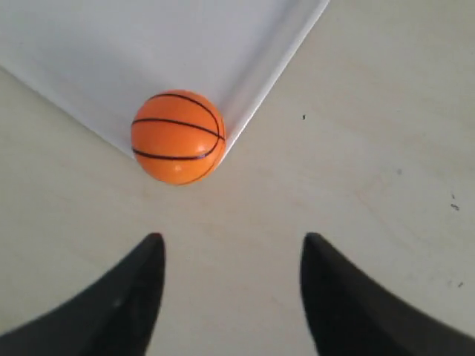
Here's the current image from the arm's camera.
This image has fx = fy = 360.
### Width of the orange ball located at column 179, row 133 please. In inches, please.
around 2.2 inches

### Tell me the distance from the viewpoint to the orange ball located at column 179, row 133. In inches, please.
around 8.2 inches

